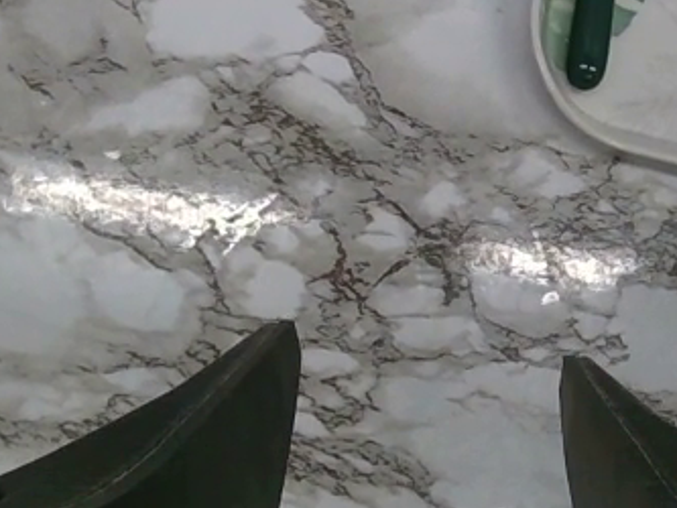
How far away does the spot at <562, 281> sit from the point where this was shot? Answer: It's roughly 11.6 inches from the lens.
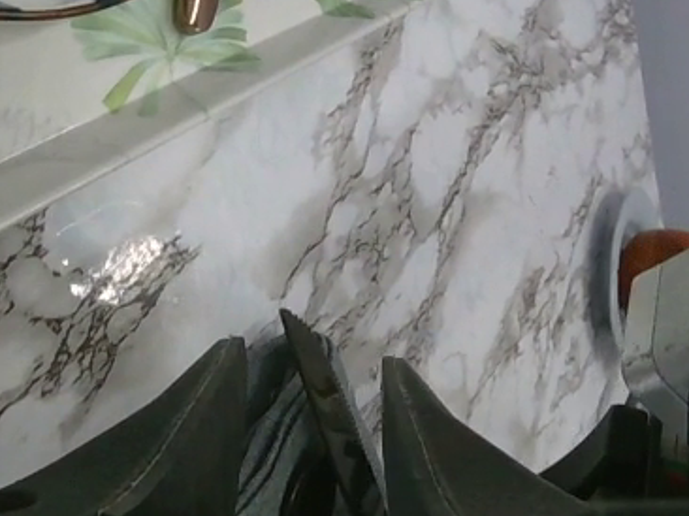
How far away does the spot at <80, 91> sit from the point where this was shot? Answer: It's roughly 8.1 inches from the lens.
